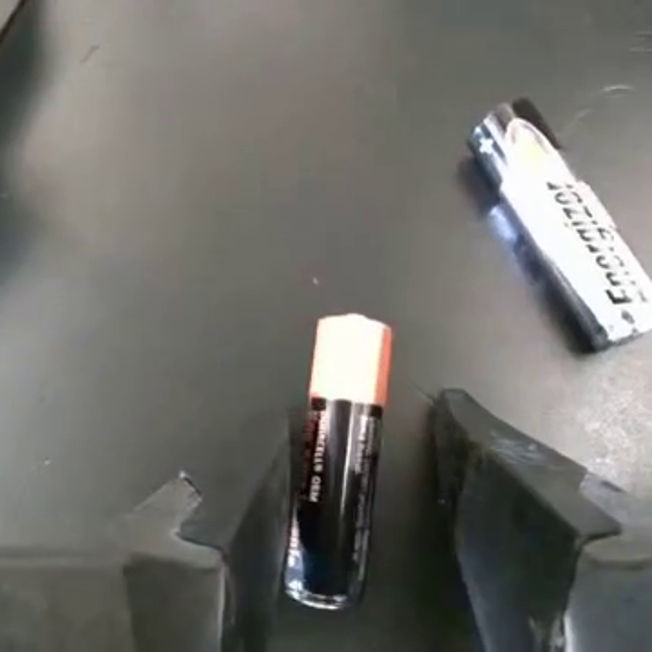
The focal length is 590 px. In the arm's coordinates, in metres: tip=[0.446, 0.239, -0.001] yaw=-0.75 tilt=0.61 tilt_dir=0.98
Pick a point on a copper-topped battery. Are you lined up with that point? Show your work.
Copper-topped battery: at (334, 475)
Spot straight below the gripper: (359, 432)
Gap right in the picture ~ -0.004 m
Gap up in the picture ~ -0.008 m
Picture right, in the arm's axes = (cos(yaw), sin(yaw)) = (cos(-0.75), sin(-0.75)) = (0.732, -0.682)
Picture up, in the arm's axes = (-sin(yaw), cos(yaw)) = (0.682, 0.732)
Move = gap right * picture right + gap up * picture up = -0.004 * (0.732, -0.682) + (-0.008) * (0.682, 0.732) = (-0.008, -0.003) m
Target = tip + move = (0.446, 0.239) + (-0.008, -0.003) = (0.438, 0.236) m
Length of the move = sqrt((-0.008)**2 + (-0.003)**2) = 0.009 m
Lined up (within 0.02 m)? 0.009 < 0.02, so yes
